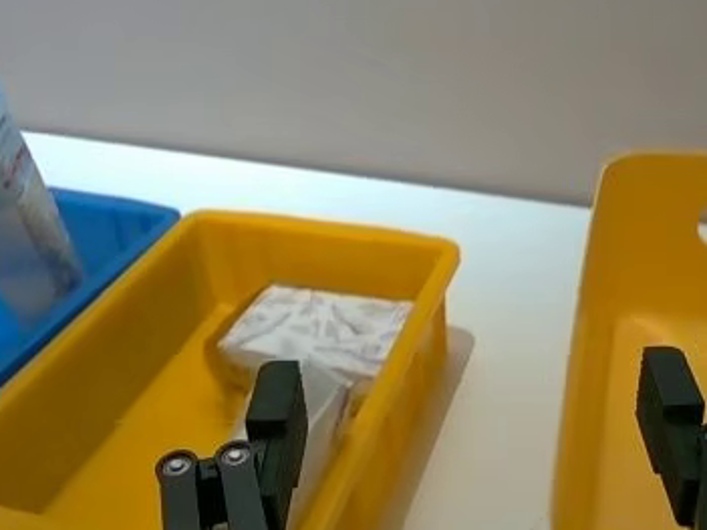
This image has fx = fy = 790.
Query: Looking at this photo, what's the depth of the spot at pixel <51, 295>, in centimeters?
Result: 49.4
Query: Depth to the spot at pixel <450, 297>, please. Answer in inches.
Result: 21.0
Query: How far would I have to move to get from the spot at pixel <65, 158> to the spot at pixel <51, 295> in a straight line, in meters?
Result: 0.297
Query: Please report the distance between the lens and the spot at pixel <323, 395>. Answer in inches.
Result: 12.8
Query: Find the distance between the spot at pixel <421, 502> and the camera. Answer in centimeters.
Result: 39.7
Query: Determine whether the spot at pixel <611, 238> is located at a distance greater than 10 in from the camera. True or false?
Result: True
